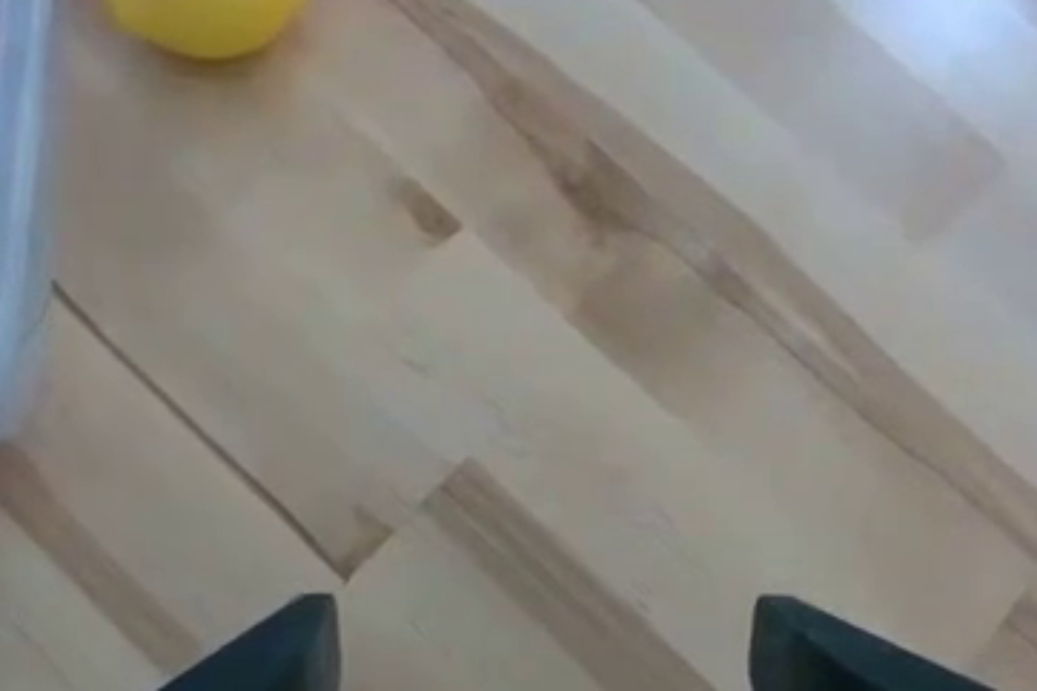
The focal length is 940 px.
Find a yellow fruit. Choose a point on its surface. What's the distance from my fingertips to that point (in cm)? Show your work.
Where the fingertips would meet: at (576, 638), depth ≈ 10.9 cm
Yellow fruit: at (204, 7), depth ≈ 22.2 cm
Ahead = object depth - fingertip depth = 22.2 - 10.9 = 11.3 cm
Right of the fingertips ≈ -7.8 cm
Down from the fingertips ≈ -13.1 cm
Distance = sqrt(ahead^2 + right^2 + down^2) = sqrt(11.3^2 + (-7.8)^2 + (-13.1)^2) = 19.0 cm
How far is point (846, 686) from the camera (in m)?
0.086
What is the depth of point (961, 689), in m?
0.081
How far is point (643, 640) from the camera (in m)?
0.229
